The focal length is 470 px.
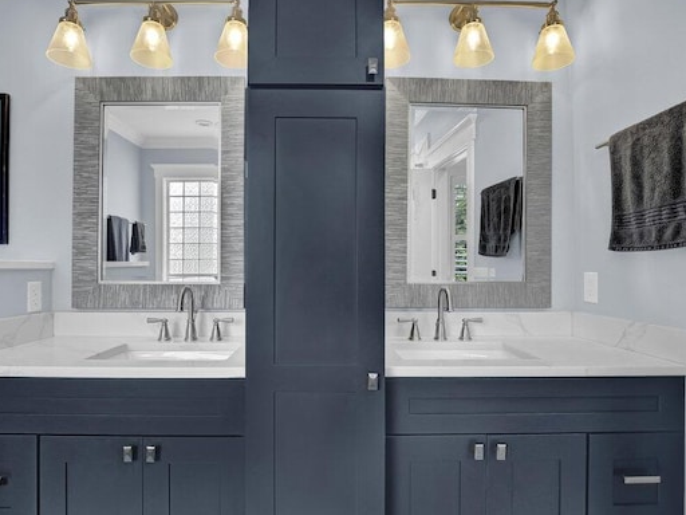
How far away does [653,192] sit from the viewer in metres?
1.60

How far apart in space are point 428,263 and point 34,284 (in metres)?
1.65

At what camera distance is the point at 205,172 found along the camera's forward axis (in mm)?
1993

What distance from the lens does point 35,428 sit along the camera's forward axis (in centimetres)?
139

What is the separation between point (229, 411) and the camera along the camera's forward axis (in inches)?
56.3

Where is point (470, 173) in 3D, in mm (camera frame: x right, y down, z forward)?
(547, -360, 2074)

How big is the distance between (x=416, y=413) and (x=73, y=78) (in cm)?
195

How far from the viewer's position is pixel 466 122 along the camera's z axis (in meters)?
2.10

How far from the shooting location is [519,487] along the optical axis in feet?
4.87

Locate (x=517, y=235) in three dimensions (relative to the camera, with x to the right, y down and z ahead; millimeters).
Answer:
(760, -95, 2110)

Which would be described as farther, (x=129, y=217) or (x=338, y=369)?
(x=129, y=217)

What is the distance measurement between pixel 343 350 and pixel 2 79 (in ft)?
6.23

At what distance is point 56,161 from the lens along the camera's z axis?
6.45ft

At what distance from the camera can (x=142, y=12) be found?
6.66 feet

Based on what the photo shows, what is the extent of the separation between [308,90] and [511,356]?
4.11 feet

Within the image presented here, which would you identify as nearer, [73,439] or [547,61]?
[73,439]

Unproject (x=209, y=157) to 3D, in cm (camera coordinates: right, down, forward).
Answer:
(-58, -43, 200)

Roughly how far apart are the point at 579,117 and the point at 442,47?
66 centimetres

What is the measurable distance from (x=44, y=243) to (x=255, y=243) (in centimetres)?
120

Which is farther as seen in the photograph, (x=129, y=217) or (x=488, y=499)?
(x=129, y=217)

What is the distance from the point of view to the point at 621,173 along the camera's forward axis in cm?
176
